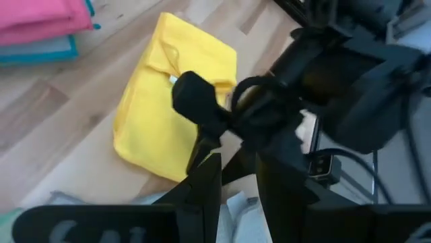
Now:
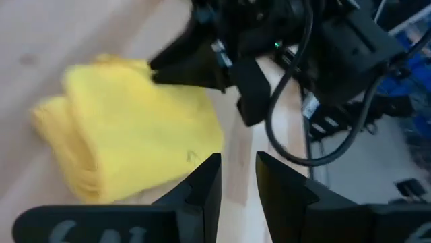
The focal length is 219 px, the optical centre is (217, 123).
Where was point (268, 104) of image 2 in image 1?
moved
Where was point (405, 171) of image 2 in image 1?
out of view
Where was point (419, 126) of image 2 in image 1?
out of view
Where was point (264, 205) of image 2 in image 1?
on the gripper
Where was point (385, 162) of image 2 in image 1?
out of view
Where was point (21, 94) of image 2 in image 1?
[141, 8]
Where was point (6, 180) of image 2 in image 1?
[133, 40]
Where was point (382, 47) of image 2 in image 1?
moved
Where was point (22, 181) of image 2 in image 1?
[139, 43]
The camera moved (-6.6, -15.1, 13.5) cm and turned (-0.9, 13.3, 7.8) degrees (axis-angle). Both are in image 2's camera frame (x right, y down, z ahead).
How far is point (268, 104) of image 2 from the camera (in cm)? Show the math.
In image 1: it moved, so can't triangulate
Depth by eye ≈ 19.1 cm
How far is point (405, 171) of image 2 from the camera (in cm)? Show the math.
In image 1: out of view, so can't triangulate
Depth by eye ≈ 363.0 cm
